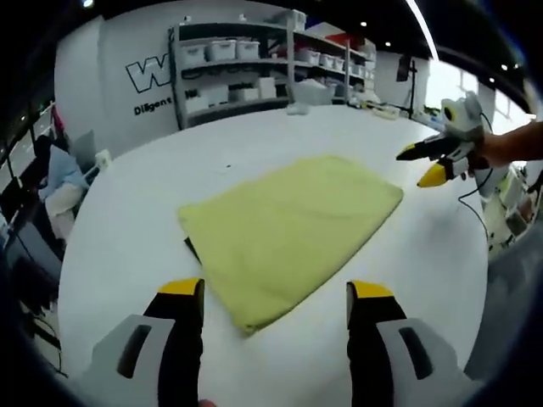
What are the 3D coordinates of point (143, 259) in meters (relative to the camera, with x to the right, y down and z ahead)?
(-0.191, 0.083, 0.202)

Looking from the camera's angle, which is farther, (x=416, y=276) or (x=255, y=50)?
(x=255, y=50)

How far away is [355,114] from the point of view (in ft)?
3.396

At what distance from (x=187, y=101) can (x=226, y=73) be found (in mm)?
996

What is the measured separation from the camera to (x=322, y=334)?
136 mm

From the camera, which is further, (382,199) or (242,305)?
(382,199)

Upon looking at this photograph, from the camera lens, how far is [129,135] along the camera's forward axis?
1636mm

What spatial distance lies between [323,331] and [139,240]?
0.292m

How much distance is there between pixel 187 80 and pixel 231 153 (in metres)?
2.258

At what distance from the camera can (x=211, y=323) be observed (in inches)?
5.75

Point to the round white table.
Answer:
(424,280)

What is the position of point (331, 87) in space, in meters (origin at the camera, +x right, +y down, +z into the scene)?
(1.065, -2.175, 2.781)

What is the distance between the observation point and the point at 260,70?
2354mm

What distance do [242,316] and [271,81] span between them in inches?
101.62

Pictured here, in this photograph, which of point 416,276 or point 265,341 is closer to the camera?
point 265,341

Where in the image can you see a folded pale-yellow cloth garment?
[288, 225]

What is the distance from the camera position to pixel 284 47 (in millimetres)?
2123

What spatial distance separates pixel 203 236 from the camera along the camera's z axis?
0.763 feet

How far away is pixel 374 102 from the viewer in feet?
4.187
